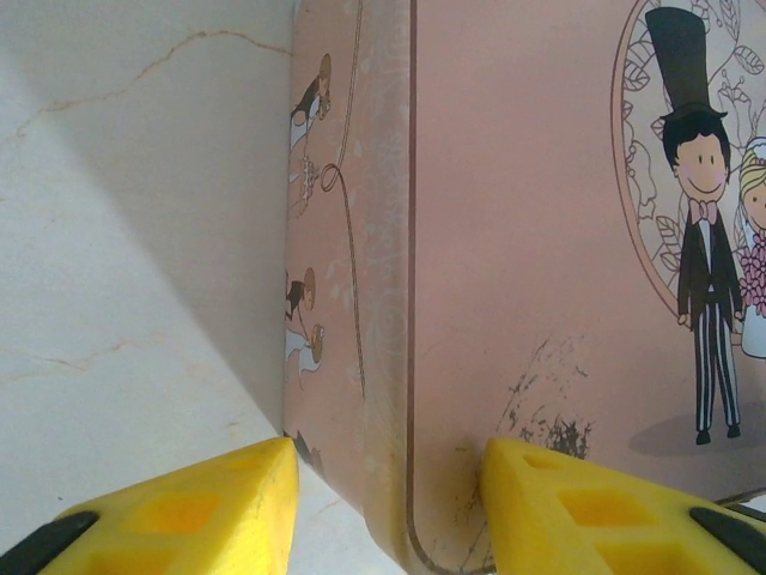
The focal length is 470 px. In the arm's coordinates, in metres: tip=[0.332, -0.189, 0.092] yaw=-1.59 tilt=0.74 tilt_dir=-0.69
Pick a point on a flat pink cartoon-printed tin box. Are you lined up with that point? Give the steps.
Flat pink cartoon-printed tin box: pixel (539, 240)
Going straight down, the gripper lands at: (391, 462)
Offset right in the picture ~ 0.034 m
Offset up in the picture ~ 0.047 m
Picture right, in the arm's axes = (cos(yaw), sin(yaw)) = (cos(-1.59), sin(-1.59)) = (-0.019, -1.000)
Picture up, in the arm's axes = (-sin(yaw), cos(yaw)) = (1.000, -0.019)
Move = offset right * picture right + offset up * picture up = 0.034 * (-0.019, -1.000) + 0.047 * (1.000, -0.019) = (0.046, -0.035) m
Target = tip + move = (0.332, -0.189) + (0.046, -0.035) = (0.378, -0.224) m
Length of the move = sqrt(0.046**2 + (-0.035)**2) = 0.058 m
Lined up (within 0.02 m)? 0.058 >= 0.02, so no
